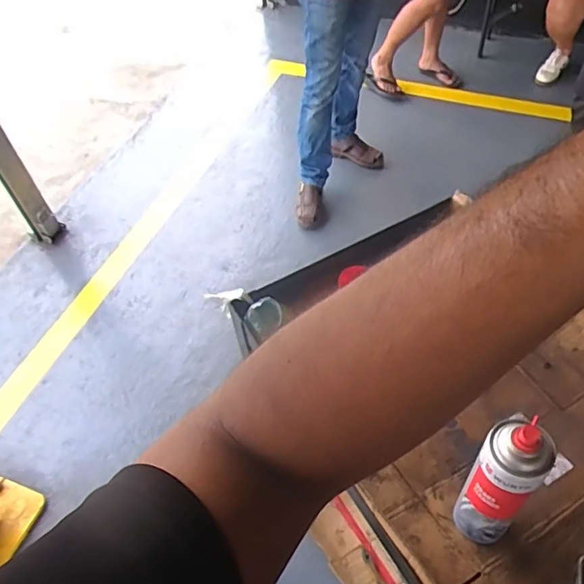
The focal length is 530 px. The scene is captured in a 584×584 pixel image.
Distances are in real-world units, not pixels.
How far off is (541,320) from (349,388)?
0.082 metres

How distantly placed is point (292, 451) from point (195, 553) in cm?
6.1

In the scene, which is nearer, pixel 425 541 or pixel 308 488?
pixel 308 488

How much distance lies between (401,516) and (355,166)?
75.84 inches

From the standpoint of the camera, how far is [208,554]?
0.726 ft

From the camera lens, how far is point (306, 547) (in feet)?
4.095

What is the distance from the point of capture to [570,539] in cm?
59.5

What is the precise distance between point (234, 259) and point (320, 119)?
0.640 meters

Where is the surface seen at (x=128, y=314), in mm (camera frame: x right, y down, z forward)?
(-608, 94, 2010)

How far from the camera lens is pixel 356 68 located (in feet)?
7.467

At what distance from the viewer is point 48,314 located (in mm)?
2108

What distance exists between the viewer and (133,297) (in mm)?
2027

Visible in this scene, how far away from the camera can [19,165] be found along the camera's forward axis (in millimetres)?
2515

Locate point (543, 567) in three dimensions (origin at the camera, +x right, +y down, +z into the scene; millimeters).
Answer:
(299, 327, 578)

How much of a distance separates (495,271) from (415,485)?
540mm

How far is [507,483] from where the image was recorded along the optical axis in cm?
48.1

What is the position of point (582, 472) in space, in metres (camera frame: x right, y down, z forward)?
(0.379, 0.235, 0.646)

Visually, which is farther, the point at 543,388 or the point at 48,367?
the point at 48,367

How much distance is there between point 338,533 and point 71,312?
1.351m

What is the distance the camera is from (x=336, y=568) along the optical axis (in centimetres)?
125.3

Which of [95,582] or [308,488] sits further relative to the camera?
[308,488]

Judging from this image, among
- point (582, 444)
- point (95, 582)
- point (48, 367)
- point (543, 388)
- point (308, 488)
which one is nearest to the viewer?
point (95, 582)

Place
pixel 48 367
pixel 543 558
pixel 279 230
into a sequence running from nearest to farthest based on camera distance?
pixel 543 558, pixel 48 367, pixel 279 230
